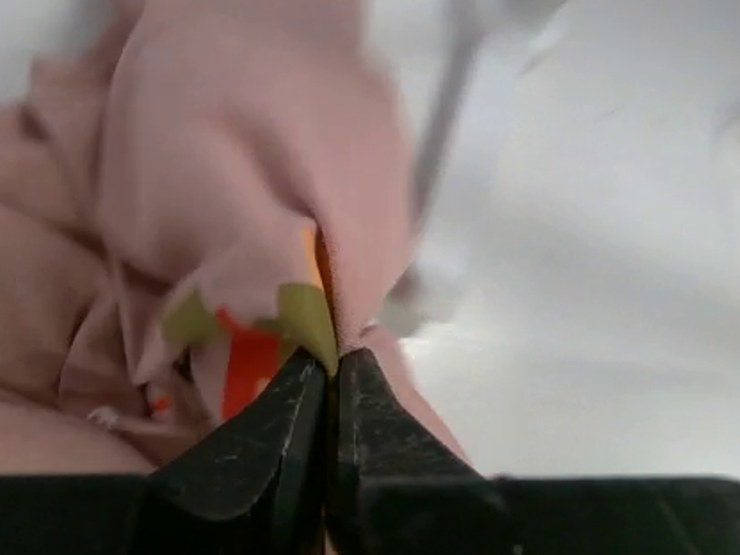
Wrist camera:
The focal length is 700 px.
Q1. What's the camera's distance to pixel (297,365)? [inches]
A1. 5.0 inches.

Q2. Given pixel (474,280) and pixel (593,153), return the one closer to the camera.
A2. Pixel (474,280).

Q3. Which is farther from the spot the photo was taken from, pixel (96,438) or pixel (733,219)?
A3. Pixel (733,219).

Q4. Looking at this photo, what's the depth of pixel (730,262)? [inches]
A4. 17.5 inches.

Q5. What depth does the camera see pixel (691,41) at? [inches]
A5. 18.8 inches.

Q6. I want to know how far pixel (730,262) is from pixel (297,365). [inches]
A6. 15.8 inches.

